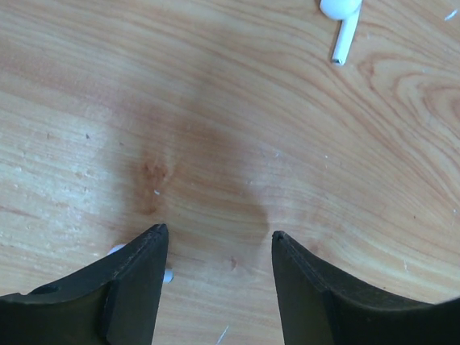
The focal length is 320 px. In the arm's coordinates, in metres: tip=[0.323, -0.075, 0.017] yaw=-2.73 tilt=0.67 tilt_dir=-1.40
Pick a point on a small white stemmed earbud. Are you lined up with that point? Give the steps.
Small white stemmed earbud: at (336, 12)
Going straight down, the gripper lands at: (214, 230)
Error right in the picture ≈ 0.050 m
Error up in the picture ≈ 0.098 m
Picture right, in the arm's axes = (cos(yaw), sin(yaw)) = (cos(-2.73), sin(-2.73)) = (-0.916, -0.400)
Picture up, in the arm's axes = (-sin(yaw), cos(yaw)) = (0.400, -0.916)
Move = error right * picture right + error up * picture up = 0.050 * (-0.916, -0.400) + 0.098 * (0.400, -0.916) = (-0.007, -0.110) m
Target = tip + move = (0.323, -0.075) + (-0.007, -0.110) = (0.316, -0.185) m
Length of the move = sqrt((-0.007)^2 + (-0.110)^2) = 0.110 m
Lined up (within 0.02 m)? 0.110 >= 0.02, so no
